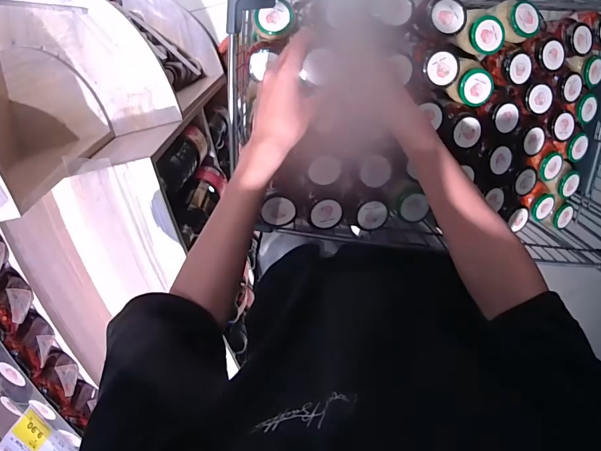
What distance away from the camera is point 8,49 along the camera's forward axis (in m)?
0.654

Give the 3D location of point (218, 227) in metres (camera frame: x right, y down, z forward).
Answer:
(-0.084, 0.003, 0.421)

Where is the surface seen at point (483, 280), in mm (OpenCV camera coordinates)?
(179, 59, 378)

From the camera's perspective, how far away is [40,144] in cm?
75.8

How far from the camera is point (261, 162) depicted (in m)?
0.433

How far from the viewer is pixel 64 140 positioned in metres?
0.769

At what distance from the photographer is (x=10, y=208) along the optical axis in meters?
0.439

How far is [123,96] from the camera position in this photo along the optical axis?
70.9 cm

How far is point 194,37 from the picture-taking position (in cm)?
116.8

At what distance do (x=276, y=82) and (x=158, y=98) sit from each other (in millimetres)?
377

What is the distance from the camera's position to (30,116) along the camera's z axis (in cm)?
73.3

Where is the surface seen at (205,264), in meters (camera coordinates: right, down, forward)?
(-0.097, 0.042, 0.414)

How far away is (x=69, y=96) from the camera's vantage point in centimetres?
70.0
